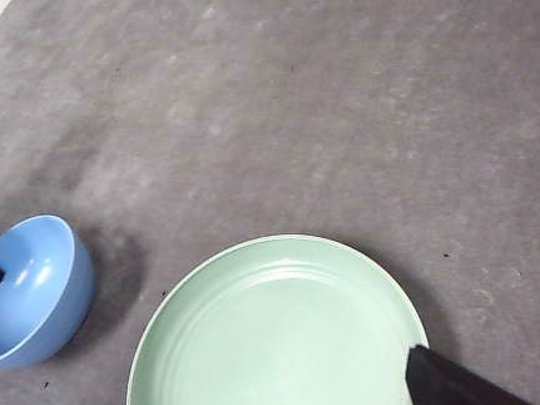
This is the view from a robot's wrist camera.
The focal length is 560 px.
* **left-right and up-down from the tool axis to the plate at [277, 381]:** right by 50 mm and down by 153 mm
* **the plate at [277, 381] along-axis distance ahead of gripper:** 202 mm
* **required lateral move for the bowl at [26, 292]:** left
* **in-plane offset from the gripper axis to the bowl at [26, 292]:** left by 154 mm and down by 164 mm
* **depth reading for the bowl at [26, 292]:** 505 mm
